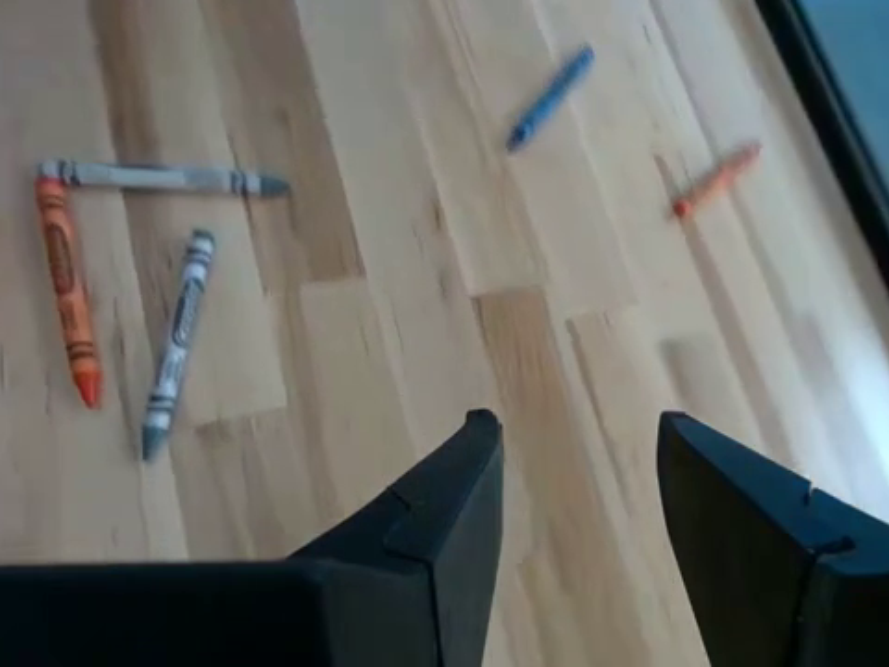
If the robot picked up the blue crayon at 578,65, it would carry it to the reddish-orange crayon at 50,191 by moving it to the left in the frame.
Gripper direction (vertical, image) to get away from the reddish-orange crayon at 50,191: down.
The vertical direction in the picture that takes the reddish-orange crayon at 50,191 to the blue crayon at 578,65 is up.
